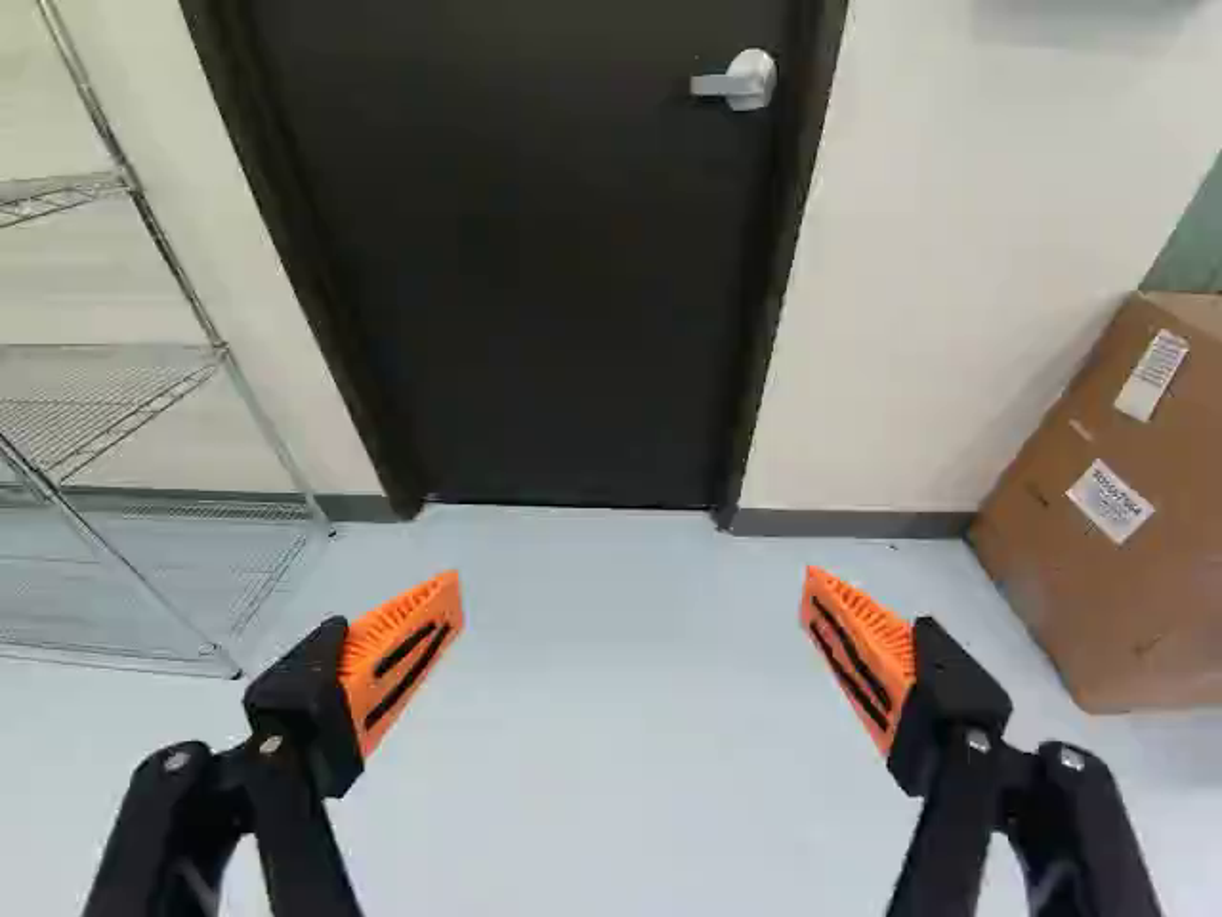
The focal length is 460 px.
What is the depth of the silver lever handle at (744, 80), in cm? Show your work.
Physical span ≈ 14.4 cm
Endpoints: (690, 80), (776, 80)
Span in pixels = 776 - 690 = 86 px
Distance = focal length · physical span / span in pixels = 460 · 14.4 / 86 = 77.0 cm
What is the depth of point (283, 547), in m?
1.304
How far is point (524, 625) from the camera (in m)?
1.114
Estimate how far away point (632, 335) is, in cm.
107.5
